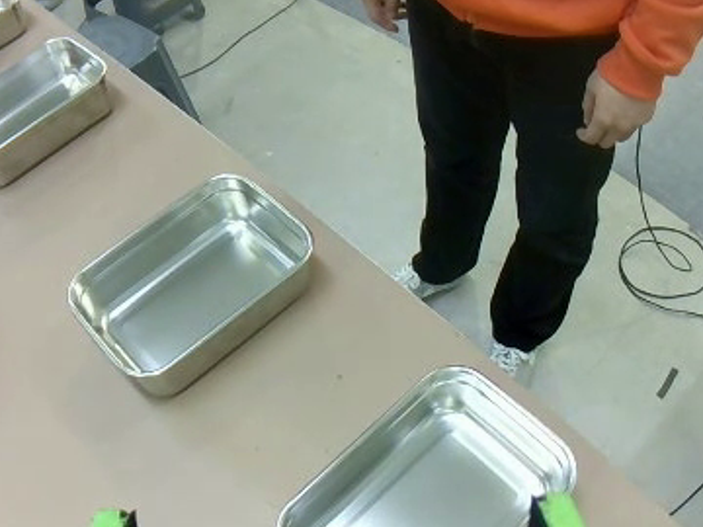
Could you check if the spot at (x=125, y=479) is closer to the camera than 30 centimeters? no
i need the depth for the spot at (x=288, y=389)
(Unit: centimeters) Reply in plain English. Relative to the camera, the spot at (x=288, y=389) sits at a depth of 53.4 centimeters.
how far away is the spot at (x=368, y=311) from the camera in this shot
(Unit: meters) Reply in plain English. Along the camera's viewing axis, the spot at (x=368, y=311) is 0.574 meters out.
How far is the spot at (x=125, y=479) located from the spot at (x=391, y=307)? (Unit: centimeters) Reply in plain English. distance from the spot at (x=125, y=479) to the spot at (x=391, y=307) is roughly 25.1 centimeters
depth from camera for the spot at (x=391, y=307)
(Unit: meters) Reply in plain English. The spot at (x=391, y=307) sits 0.575 meters from the camera.
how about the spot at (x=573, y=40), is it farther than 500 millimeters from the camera yes
